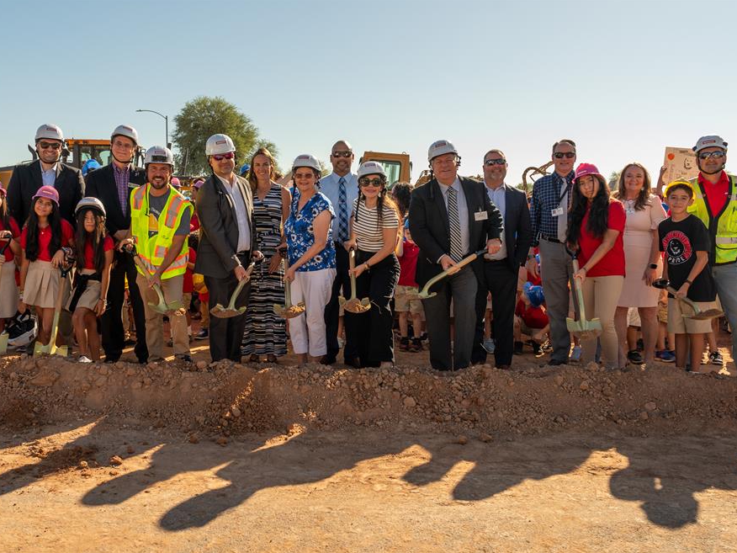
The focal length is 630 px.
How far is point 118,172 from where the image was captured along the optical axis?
572cm

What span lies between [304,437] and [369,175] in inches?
84.6

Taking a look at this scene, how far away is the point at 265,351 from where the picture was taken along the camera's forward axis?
6025 millimetres

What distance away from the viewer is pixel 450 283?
525cm

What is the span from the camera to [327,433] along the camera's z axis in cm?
448

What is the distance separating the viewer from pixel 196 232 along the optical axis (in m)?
7.00

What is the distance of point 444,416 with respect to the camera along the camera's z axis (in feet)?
15.3

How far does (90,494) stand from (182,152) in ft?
122

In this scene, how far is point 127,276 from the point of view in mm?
5652

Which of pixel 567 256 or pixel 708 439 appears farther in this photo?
pixel 567 256

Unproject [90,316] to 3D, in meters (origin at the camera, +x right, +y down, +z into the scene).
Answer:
(-2.46, 0.35, 5.58)

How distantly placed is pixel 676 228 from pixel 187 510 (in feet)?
14.7

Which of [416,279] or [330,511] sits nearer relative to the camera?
[330,511]

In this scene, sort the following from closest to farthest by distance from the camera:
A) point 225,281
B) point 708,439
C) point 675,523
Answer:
point 675,523, point 708,439, point 225,281

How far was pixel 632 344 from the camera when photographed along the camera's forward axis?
6.76 metres

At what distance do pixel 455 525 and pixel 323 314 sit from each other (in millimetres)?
2648

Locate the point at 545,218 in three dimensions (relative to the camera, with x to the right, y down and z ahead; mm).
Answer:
(1604, -526, 5706)

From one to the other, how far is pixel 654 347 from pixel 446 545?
377 centimetres

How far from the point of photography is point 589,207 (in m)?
5.31

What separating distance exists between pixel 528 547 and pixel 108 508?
212 centimetres

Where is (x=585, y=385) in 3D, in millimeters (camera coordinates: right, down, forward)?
(1673, 845, 4869)

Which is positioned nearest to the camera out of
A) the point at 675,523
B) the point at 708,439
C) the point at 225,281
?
the point at 675,523

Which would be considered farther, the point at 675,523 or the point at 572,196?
the point at 572,196
